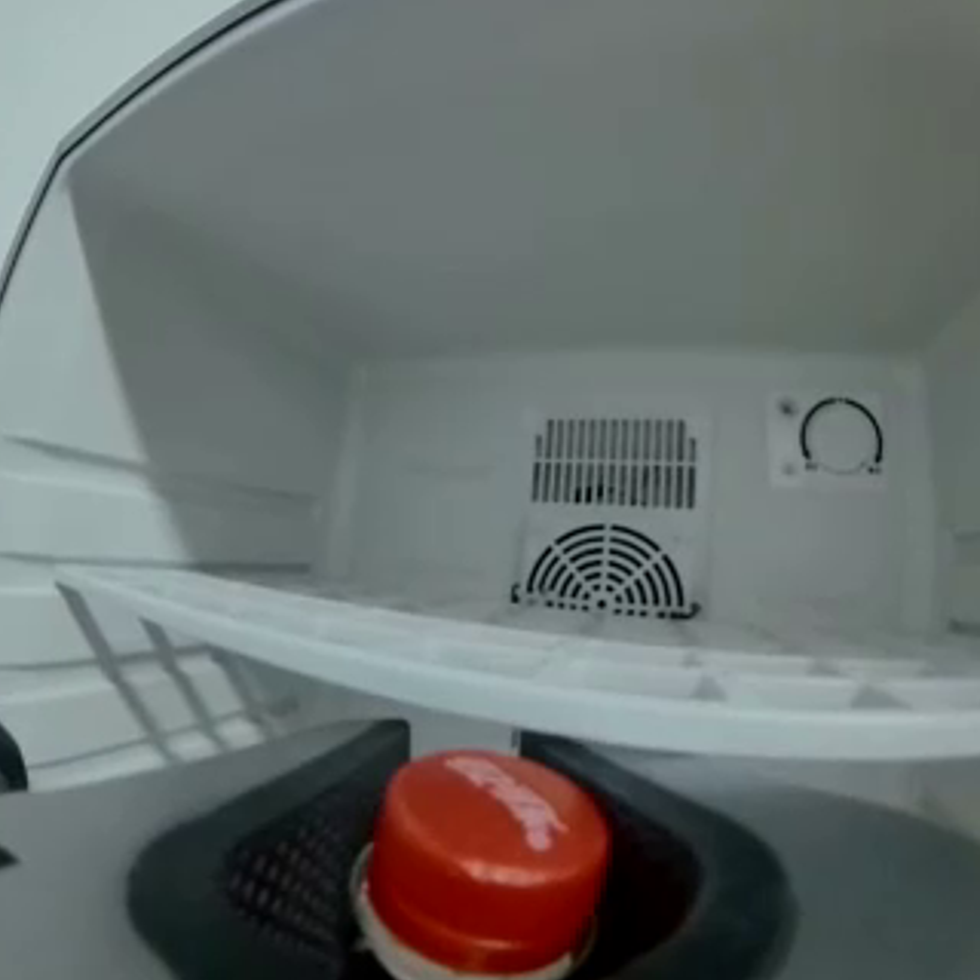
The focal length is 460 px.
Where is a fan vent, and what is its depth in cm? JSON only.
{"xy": [607, 568], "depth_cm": 22.7}
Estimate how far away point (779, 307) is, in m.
0.181
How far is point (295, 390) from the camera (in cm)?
25.7
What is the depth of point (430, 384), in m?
0.285
